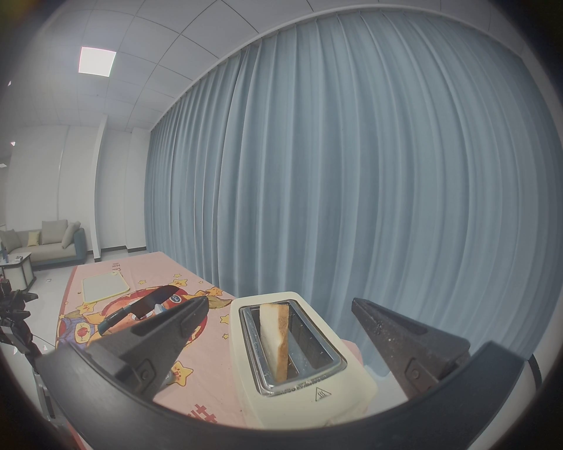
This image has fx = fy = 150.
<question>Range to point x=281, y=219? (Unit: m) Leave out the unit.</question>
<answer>0.954</answer>
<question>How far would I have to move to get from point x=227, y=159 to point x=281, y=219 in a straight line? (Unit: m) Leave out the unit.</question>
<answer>0.679</answer>
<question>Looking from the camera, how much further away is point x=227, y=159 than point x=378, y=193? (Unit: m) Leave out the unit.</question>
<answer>0.466</answer>
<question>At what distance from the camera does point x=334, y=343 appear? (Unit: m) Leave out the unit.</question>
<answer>0.153</answer>
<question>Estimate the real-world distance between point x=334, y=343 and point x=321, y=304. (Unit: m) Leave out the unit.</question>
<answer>0.792</answer>
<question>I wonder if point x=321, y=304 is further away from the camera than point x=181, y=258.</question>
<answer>Nope.</answer>
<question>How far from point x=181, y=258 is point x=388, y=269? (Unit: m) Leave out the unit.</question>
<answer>2.202</answer>
